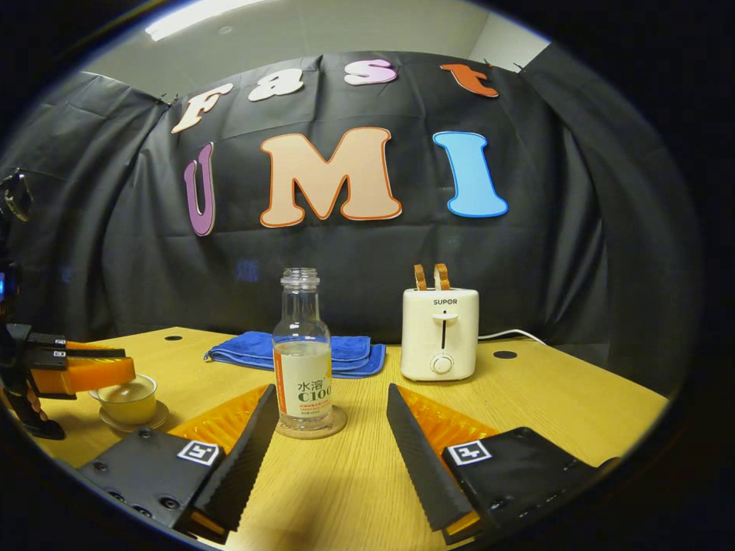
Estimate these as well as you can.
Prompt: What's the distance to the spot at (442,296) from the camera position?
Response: Approximately 35.0 cm

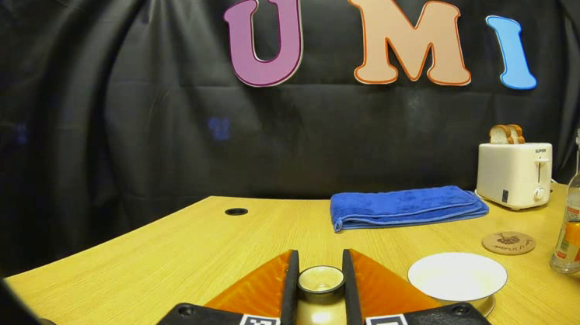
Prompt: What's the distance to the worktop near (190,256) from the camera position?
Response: Approximately 31.7 cm

